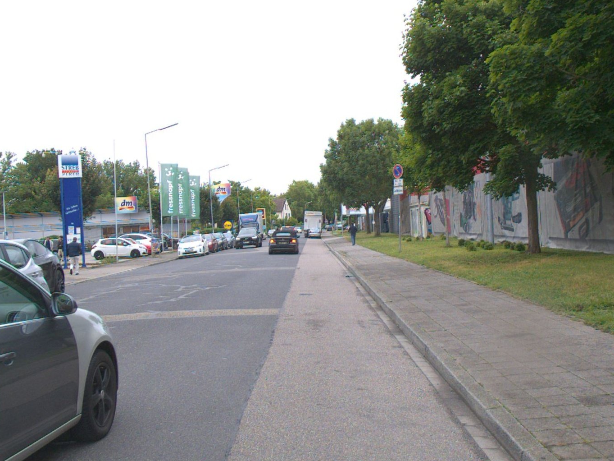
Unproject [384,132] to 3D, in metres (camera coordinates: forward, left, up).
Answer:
(64.42, -6.90, 8.27)

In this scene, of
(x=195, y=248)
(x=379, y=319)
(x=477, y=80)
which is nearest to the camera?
(x=379, y=319)

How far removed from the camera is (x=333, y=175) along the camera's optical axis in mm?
64754

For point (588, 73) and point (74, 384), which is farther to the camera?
point (588, 73)

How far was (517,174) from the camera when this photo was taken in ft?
65.0

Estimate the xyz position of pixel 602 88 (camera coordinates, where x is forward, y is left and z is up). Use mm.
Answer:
(12572, -5130, 2357)

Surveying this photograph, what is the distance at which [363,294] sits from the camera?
16.8 meters

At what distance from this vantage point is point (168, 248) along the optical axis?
61.5m

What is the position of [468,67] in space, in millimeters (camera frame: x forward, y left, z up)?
(19830, -4415, 4231)

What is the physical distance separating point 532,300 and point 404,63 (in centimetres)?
1128

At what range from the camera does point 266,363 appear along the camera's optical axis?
26.6 ft

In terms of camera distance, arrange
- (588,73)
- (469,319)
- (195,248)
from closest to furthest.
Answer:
(469,319), (588,73), (195,248)

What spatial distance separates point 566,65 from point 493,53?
1370 millimetres

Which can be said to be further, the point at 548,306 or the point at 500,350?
the point at 548,306

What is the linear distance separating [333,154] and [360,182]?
507 centimetres

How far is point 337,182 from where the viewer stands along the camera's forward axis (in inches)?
2545

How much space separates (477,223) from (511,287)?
1019 inches

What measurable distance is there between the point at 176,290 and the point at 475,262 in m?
8.71

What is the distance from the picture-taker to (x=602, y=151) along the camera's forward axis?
41.2ft

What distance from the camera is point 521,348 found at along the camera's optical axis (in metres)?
8.01

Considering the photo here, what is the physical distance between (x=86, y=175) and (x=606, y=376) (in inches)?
1665

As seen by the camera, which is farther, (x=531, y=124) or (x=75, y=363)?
(x=531, y=124)

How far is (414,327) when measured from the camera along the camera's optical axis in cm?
1021
